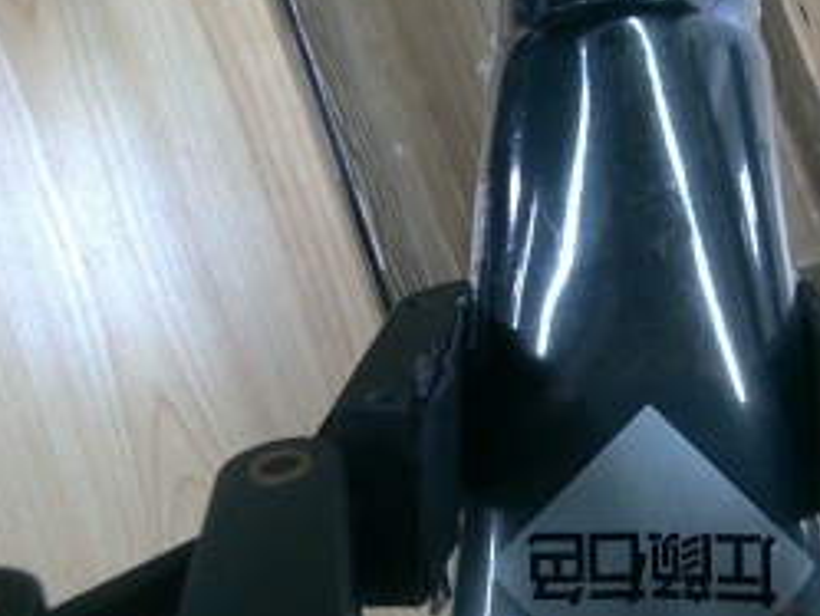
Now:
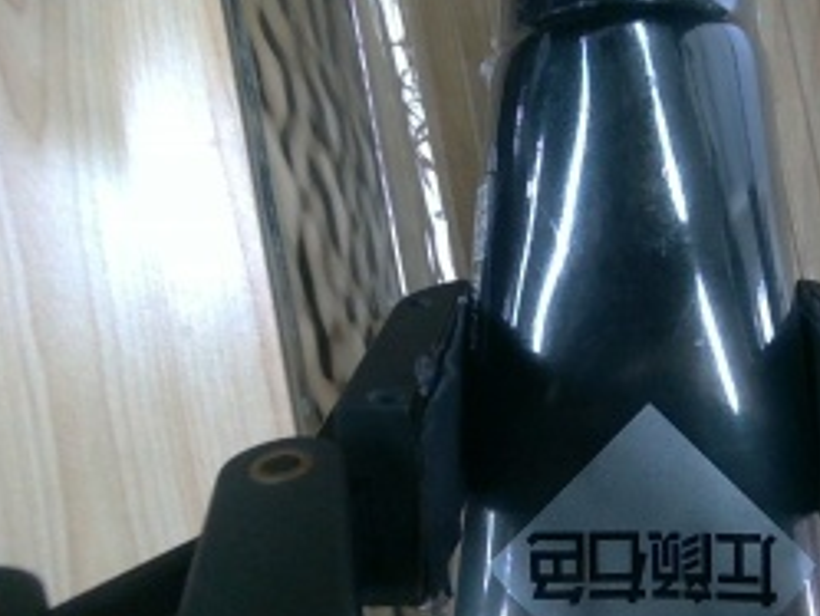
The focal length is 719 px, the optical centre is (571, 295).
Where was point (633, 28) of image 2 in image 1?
moved
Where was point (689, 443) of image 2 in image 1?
moved
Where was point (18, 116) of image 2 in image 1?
out of view
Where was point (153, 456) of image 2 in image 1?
[171, 260]
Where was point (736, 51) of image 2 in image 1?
moved
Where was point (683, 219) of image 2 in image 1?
moved
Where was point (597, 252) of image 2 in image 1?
moved
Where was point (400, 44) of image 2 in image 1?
out of view
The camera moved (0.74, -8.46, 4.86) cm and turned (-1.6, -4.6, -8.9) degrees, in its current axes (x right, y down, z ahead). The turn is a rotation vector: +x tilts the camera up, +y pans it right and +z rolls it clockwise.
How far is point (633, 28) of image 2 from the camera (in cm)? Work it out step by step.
Same point in image 1: it moved, so can't triangulate
Estimated depth: about 8.4 cm
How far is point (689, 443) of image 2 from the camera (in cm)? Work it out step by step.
Same point in image 1: it moved, so can't triangulate
Estimated depth: about 8.0 cm
